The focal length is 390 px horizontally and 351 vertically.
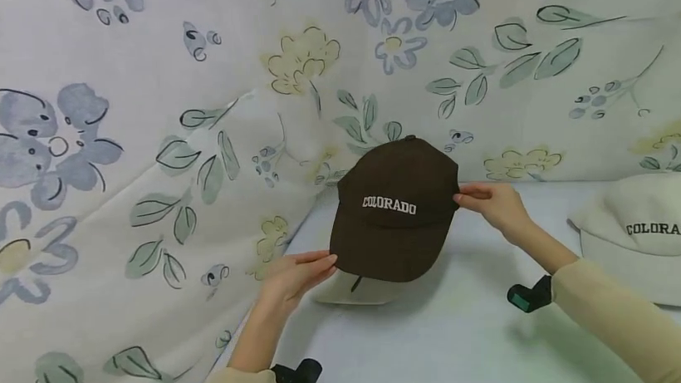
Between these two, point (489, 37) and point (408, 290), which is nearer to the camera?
point (489, 37)

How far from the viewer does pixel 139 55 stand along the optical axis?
1.413 ft

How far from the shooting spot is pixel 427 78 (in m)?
0.592

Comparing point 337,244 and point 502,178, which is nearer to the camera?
point 337,244

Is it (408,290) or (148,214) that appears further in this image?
(408,290)

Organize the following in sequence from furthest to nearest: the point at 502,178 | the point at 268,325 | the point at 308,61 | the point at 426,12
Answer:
1. the point at 502,178
2. the point at 308,61
3. the point at 426,12
4. the point at 268,325

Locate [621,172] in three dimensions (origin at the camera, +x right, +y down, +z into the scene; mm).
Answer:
(479, -36, 606)

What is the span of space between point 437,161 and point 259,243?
323 mm

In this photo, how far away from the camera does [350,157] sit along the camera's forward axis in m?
0.767

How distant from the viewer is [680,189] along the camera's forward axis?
0.469m

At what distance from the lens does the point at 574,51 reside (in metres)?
0.487

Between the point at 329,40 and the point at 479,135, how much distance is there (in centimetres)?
29.6

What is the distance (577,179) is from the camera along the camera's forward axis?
649 millimetres

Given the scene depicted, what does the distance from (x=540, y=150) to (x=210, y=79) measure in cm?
52.2

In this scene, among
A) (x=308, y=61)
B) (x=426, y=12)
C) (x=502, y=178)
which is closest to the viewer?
(x=426, y=12)

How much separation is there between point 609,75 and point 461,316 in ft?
1.390

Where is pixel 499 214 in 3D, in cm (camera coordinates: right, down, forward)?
(19.6, 3.2, 46.0)

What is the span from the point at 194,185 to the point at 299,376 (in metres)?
0.274

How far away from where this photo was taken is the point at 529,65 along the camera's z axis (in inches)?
20.36

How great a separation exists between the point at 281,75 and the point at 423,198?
0.989 feet

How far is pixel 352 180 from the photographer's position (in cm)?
57.3

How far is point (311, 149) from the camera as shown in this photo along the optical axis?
688 mm

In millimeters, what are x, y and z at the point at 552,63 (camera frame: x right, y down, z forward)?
(298, -200, 507)
